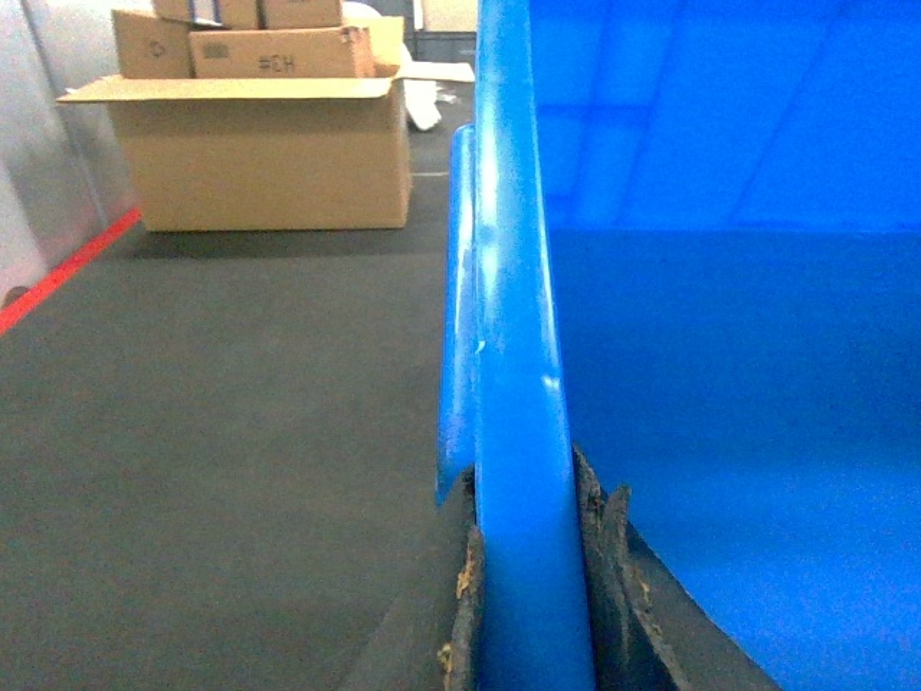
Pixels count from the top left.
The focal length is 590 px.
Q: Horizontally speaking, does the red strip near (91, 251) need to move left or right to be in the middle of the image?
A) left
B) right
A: B
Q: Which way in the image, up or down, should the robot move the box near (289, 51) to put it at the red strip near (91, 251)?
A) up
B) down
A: B
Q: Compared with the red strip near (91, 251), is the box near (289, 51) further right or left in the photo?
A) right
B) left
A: A
